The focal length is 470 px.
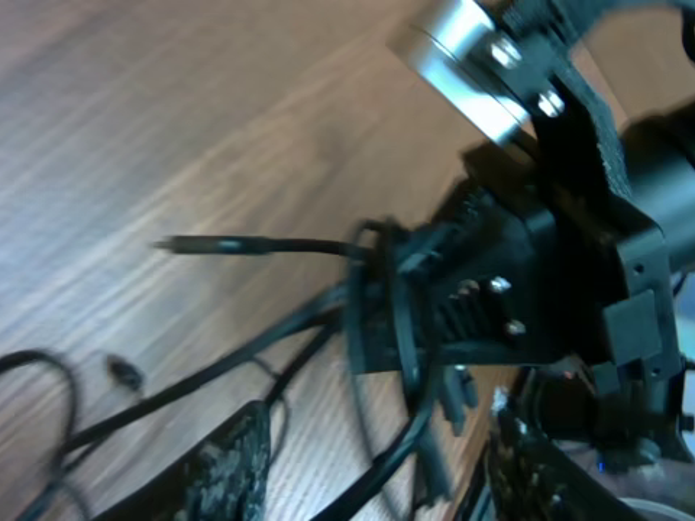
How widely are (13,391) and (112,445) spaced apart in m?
0.062

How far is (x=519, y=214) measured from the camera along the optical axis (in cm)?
14.5

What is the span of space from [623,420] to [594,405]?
0.100ft

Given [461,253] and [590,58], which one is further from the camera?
[590,58]

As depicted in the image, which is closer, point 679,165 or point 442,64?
point 442,64

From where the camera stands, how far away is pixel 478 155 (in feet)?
0.617

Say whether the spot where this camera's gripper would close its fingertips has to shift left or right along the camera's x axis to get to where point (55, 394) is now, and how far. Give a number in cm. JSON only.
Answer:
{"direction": "left", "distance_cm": 17.7}

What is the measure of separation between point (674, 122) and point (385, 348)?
12.9 cm

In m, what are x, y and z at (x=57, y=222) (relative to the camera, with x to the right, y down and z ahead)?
(-0.179, -0.024, 0.306)

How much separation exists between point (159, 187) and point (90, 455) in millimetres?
176

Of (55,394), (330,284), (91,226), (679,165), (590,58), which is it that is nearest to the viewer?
(679,165)

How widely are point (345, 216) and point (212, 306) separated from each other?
0.460 ft

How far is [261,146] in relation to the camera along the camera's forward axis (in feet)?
1.279

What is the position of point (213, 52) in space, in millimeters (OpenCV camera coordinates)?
(-106, -166, 384)

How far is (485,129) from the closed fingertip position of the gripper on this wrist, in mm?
87

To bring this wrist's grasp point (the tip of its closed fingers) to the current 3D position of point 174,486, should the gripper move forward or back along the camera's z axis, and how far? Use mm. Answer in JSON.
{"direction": "back", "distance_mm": 32}

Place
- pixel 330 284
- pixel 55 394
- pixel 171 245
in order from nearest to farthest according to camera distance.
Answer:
pixel 55 394, pixel 171 245, pixel 330 284

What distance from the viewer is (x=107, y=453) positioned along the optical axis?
29.5cm

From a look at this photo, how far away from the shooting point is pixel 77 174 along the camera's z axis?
12.50 inches

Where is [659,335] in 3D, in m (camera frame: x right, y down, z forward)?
(0.097, 0.023, 0.137)

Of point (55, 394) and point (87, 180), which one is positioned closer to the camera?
point (55, 394)

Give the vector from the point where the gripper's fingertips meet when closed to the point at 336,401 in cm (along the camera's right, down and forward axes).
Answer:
(-1.5, 8.0, 28.5)

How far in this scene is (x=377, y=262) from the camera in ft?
0.540

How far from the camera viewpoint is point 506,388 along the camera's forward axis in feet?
1.570

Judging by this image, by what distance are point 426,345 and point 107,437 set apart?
0.229 metres

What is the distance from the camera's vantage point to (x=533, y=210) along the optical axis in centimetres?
14.6

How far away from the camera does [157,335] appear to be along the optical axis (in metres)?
0.323
